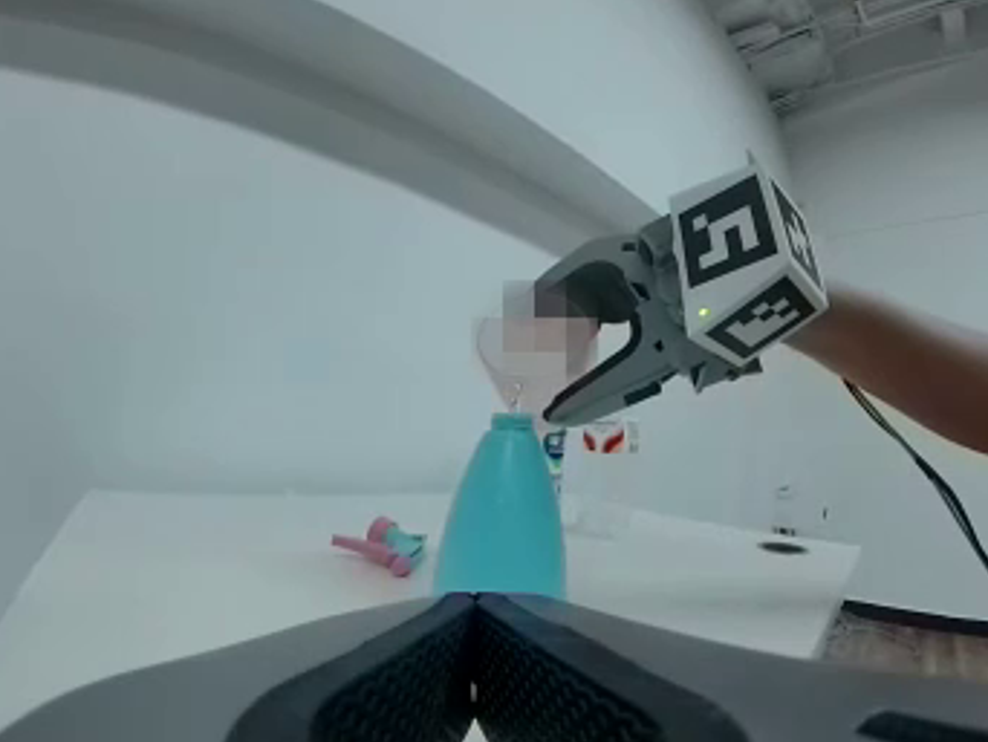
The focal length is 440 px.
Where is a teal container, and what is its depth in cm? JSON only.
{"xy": [504, 541], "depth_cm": 23.2}
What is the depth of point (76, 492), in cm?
46.6
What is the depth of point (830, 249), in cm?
197.5
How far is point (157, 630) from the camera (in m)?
0.197
